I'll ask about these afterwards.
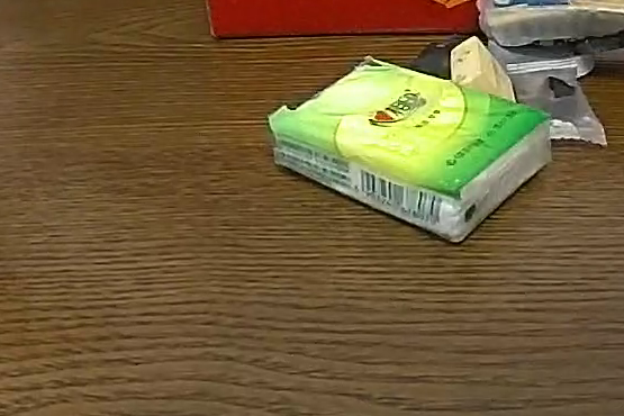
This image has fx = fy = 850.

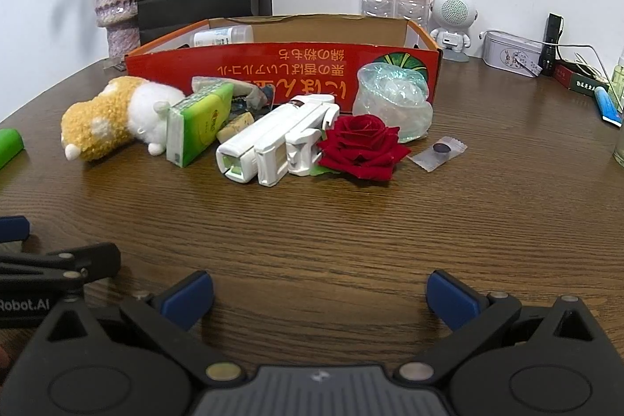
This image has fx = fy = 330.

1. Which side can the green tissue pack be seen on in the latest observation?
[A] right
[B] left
[B] left
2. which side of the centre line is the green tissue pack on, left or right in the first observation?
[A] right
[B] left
[A] right
